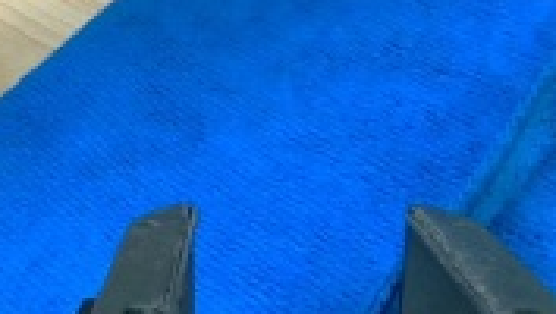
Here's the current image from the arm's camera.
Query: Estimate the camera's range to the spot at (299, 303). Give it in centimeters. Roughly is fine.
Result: Around 14 cm.
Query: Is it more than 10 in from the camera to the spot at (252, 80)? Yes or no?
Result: no
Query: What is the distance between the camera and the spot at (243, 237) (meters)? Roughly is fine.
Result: It's roughly 0.16 m from the lens.
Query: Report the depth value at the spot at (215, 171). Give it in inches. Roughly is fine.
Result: It's 7 in away.
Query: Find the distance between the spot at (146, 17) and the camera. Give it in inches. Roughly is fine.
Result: 8 in, roughly.
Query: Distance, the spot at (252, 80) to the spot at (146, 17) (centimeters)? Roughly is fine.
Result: roughly 4 cm
